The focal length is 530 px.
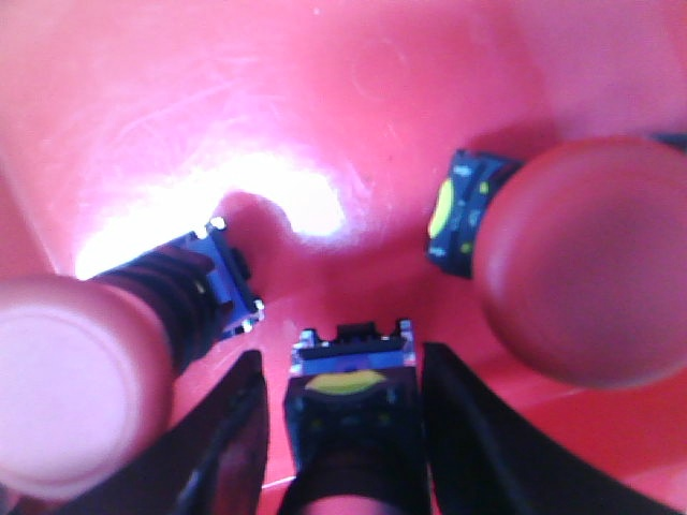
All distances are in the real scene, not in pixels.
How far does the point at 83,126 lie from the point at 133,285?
7.6 cm

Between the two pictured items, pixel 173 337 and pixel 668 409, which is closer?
pixel 173 337

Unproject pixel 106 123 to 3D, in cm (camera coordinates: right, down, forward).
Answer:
(-6.7, -3.5, 15.4)

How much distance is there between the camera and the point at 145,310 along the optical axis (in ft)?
0.300

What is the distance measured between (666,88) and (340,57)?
0.090 metres

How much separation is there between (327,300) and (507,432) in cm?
8.7

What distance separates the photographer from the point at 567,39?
0.478ft

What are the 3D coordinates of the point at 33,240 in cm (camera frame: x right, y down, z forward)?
(-9.1, -0.1, 15.9)

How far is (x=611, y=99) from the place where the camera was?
148 mm

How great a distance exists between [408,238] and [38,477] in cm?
10.6

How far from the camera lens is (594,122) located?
0.488ft

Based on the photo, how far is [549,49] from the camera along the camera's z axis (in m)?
0.146

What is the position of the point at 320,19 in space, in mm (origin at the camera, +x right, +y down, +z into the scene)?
(-5, -62, 147)

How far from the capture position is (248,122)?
15.3 cm

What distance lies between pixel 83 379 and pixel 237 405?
24 millimetres

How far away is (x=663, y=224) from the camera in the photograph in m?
0.077

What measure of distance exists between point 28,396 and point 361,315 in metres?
0.094

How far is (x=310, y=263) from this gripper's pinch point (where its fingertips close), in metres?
0.051

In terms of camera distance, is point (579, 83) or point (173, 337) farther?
point (579, 83)

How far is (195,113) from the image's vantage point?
153mm

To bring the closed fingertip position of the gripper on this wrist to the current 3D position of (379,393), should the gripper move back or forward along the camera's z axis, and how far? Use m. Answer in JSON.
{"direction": "back", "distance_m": 0.018}

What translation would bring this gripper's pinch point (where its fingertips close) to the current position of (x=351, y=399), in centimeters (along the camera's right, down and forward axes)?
(-0.1, -0.3, -1.9)

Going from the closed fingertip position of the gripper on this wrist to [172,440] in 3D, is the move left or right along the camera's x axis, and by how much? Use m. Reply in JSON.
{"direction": "left", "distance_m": 0.028}

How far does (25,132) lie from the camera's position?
15.5 cm
